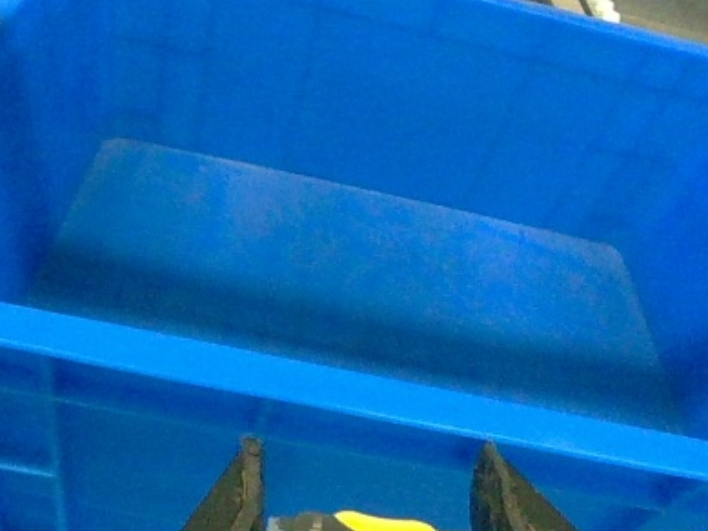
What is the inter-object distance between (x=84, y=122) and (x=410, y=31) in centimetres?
20.6

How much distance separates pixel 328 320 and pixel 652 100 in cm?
24.7

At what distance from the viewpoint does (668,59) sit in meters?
0.47

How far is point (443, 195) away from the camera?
0.54m

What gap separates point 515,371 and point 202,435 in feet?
0.92

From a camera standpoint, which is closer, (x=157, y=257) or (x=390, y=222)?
(x=157, y=257)

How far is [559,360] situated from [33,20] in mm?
356

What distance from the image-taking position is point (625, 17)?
3.474 feet

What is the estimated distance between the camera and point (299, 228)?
0.50 meters

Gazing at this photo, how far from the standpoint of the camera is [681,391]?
0.47m

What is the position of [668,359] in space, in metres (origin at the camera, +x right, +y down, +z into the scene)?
(0.202, 0.062, 0.489)

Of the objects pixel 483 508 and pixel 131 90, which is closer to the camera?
pixel 483 508

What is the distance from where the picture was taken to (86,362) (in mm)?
189

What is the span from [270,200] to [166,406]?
0.31m

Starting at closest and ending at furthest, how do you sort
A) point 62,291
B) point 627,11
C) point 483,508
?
point 483,508 → point 62,291 → point 627,11

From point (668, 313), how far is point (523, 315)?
0.09m

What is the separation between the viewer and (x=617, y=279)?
54.5 centimetres

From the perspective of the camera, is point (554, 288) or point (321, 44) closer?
point (321, 44)

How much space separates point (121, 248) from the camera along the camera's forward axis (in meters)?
0.45

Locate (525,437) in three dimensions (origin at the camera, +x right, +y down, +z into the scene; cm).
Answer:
(4.7, 4.8, 20.6)

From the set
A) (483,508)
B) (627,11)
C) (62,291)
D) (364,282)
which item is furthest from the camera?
(627,11)

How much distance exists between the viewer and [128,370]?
18.9 centimetres

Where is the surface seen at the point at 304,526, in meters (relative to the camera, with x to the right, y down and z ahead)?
(-0.006, 0.033, 0.090)
